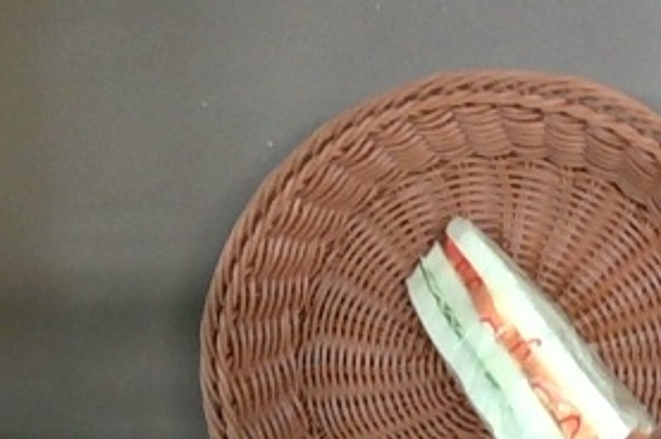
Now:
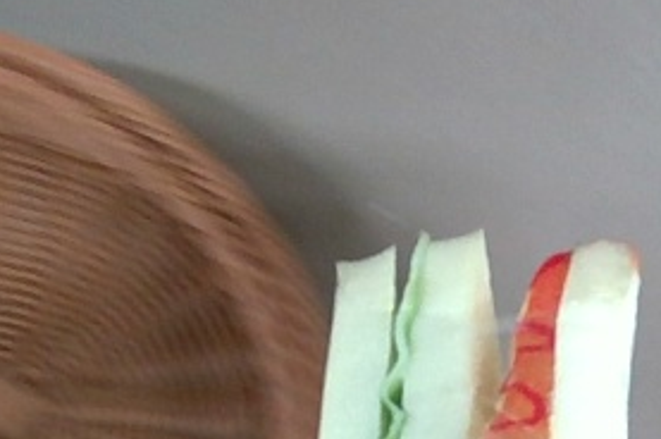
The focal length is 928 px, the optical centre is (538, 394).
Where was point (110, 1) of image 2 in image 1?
[572, 48]
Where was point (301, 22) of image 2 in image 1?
out of view
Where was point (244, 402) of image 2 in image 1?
out of view
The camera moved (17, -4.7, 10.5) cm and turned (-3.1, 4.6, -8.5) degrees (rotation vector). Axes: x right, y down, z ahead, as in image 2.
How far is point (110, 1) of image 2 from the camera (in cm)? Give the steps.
Same point in image 1: (572, 48)
Lens distortion: small
Corrected for the turn = (572, 48) rotated by (3.1, -4.6, 8.5) degrees = (553, -6)
Parallax in x = 553 - 110 = 443 px
Pixels from centre = 553 - 538 = 15 px
Depth = (focal length · move right - pixels from centre · move ahead) / parallax = (928 · 17 - 15 · 10.5) / 443 = (15776 - 157.5) / 443 = 15618.5 / 443 = 35.3 cm
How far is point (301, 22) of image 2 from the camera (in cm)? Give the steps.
Same point in image 1: out of view, so can't triangulate
Estimated depth ≈ 35.4 cm
